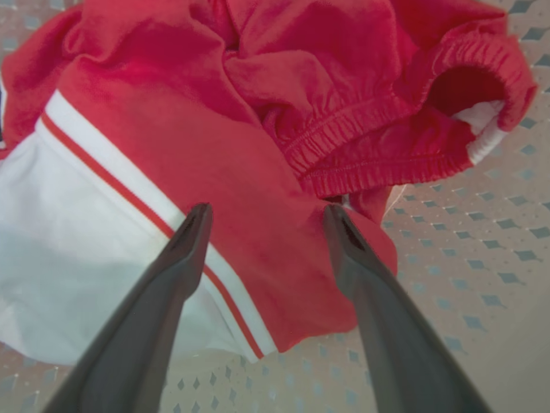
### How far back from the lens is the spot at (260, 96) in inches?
4.7 inches.

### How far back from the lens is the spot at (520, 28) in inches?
4.6 inches.

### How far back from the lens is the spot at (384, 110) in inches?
5.2 inches.

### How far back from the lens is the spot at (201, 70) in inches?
4.3 inches.

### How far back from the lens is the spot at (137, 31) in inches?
3.8 inches.

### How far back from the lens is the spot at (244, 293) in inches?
4.9 inches.

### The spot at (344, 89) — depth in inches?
5.3 inches.

